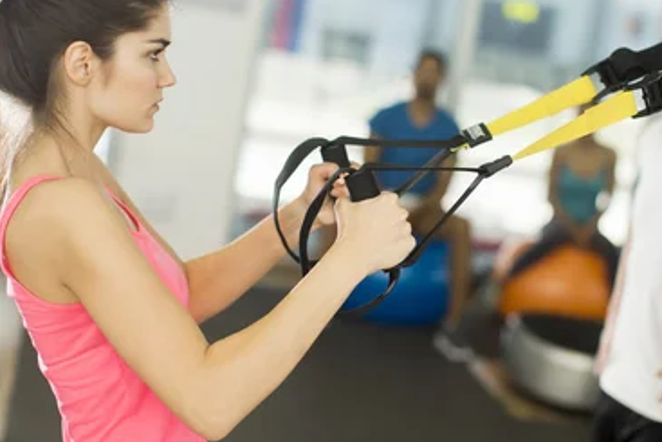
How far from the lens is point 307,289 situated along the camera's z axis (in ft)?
4.00

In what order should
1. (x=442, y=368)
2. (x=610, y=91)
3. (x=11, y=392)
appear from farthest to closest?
(x=442, y=368)
(x=11, y=392)
(x=610, y=91)

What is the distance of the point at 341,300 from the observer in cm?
123

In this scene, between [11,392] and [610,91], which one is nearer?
[610,91]

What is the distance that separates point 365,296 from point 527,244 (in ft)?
2.84

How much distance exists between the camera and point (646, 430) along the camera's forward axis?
217 centimetres

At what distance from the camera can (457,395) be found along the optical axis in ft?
15.9

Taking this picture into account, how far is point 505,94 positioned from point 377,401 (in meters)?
2.99

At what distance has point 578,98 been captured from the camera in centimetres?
140

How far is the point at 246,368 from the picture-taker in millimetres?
1198

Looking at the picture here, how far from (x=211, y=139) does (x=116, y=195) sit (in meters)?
4.61

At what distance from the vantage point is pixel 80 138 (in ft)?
4.53

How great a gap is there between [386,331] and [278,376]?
4.46 m

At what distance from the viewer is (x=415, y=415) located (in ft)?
14.8

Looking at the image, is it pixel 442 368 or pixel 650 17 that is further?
pixel 650 17

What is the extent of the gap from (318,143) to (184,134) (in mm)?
4613

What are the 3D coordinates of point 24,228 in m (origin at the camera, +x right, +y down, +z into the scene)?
(-0.33, 0.01, 1.26)

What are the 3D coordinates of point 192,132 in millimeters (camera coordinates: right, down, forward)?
(-713, -455, 5997)

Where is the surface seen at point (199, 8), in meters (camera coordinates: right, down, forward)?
(-0.67, -1.08, 5.94)

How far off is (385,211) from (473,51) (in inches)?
226

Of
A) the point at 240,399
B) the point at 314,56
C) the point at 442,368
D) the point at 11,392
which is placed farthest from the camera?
the point at 314,56

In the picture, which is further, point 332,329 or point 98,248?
point 332,329

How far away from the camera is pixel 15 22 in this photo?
4.37ft
